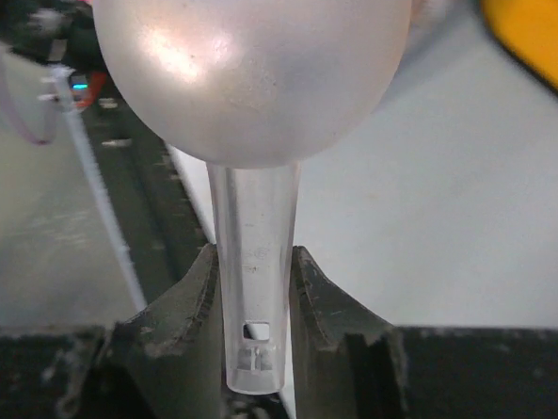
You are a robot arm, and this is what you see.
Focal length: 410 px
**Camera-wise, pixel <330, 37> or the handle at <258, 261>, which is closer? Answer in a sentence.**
The closer one is pixel <330, 37>.

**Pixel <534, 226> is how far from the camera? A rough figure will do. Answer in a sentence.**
It's roughly 35 cm from the lens.

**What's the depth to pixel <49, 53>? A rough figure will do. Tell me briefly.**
Close to 46 cm.

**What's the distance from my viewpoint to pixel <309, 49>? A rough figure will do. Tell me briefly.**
10 cm.

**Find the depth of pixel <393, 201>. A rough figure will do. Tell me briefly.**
Around 39 cm.

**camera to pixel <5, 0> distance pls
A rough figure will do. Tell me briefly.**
Depth: 42 cm.

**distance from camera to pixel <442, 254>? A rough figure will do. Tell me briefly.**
Roughly 37 cm.

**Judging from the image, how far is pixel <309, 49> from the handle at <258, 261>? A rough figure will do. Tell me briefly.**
Best guess: 8 cm.

